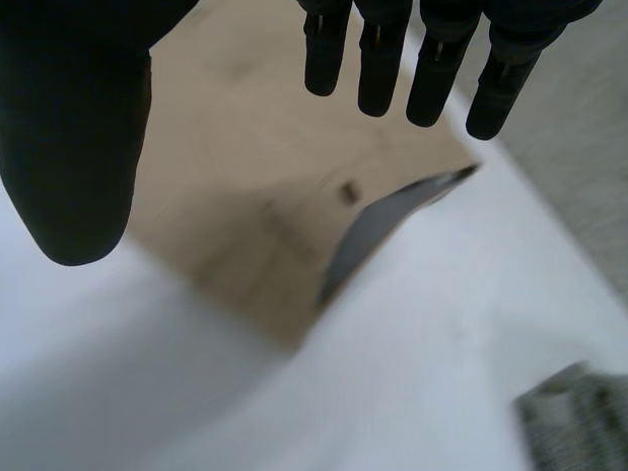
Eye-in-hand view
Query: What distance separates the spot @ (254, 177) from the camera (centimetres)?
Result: Around 28.5 centimeters.
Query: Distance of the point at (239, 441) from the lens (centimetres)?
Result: Around 19.4 centimeters.
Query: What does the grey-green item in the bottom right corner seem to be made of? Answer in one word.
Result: Fabric
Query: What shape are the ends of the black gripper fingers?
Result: Rounded
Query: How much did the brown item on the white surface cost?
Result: I can't tell its price from the photo.
